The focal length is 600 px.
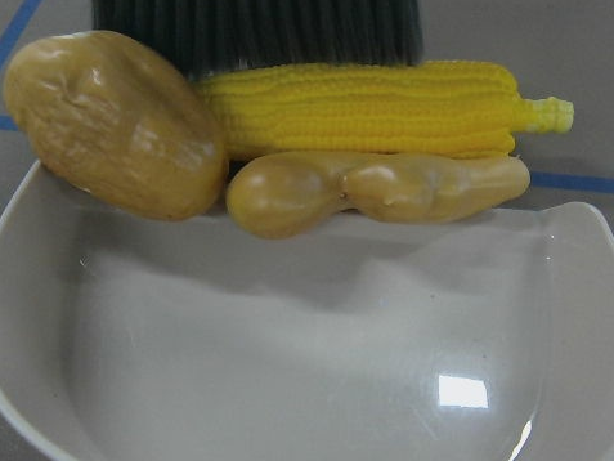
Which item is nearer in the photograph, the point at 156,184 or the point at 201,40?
the point at 156,184

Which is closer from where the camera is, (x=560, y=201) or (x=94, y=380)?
(x=94, y=380)

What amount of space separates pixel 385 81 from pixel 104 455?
18.1cm

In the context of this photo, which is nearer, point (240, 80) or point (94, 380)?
point (94, 380)

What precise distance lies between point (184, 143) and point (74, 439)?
0.369 feet

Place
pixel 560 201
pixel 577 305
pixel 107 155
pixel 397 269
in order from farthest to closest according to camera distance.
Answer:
pixel 560 201 > pixel 397 269 > pixel 577 305 > pixel 107 155

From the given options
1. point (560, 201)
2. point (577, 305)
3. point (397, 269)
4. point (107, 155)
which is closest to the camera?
point (107, 155)

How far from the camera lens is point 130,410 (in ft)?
0.705

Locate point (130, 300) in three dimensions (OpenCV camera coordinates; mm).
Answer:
(-73, 29, 243)

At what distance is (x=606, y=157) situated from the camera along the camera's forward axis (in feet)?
1.049

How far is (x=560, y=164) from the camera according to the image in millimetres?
314

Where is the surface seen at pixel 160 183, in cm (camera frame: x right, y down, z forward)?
(-5.4, -1.7, 21.9)

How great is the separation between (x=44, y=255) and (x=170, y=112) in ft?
0.259

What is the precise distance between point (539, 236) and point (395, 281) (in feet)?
0.233

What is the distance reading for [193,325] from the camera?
23.9 cm

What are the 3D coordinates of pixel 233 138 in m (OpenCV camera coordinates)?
(-0.030, -0.038, 0.248)

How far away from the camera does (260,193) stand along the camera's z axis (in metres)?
0.224

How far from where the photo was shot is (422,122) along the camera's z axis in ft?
0.830

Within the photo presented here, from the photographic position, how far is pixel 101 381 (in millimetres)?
221

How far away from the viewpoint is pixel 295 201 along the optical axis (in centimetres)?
22.7

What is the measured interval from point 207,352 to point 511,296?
13.0cm

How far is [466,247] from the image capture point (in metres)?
0.271
